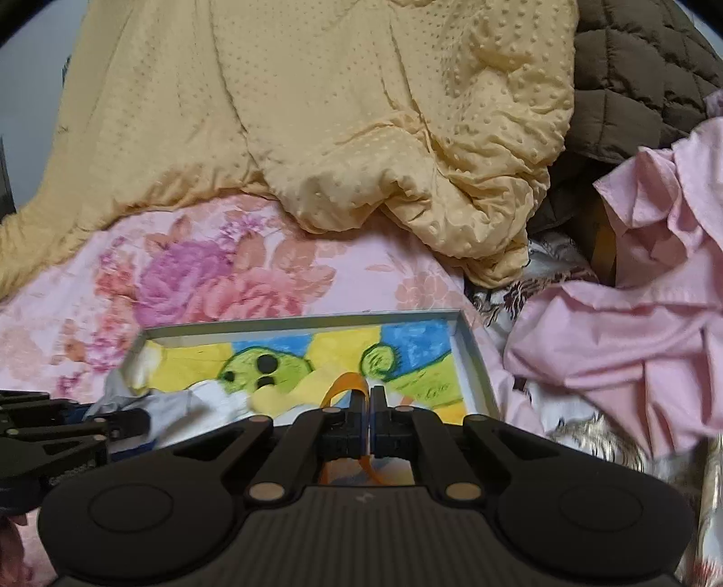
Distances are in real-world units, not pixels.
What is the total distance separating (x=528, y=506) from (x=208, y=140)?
0.548 metres

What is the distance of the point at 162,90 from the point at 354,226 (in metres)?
0.488

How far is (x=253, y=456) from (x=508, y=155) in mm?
368

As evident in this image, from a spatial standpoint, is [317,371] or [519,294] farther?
[519,294]

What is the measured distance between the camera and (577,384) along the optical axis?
0.222 m

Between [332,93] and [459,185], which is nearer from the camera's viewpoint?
[459,185]

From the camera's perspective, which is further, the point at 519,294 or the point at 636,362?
the point at 519,294

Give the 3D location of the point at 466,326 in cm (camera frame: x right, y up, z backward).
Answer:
(9.4, -1.2, -30.7)

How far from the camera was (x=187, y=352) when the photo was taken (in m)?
0.332

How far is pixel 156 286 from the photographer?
368 millimetres

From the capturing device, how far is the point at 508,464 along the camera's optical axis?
0.062 metres

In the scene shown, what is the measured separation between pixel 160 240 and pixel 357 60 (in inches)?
17.20

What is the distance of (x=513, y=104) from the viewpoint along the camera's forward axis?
0.317 m

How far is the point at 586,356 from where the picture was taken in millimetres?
227

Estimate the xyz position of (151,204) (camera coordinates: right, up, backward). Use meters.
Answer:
(-0.319, 0.162, -0.405)

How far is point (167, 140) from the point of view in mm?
413

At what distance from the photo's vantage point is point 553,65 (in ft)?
0.865

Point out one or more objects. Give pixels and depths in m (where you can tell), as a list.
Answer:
- yellow quilt (316,113): 0.417 m
- brown padded jacket (633,67)
- box (280,325): 0.334 m
- orange elastic band (343,384)
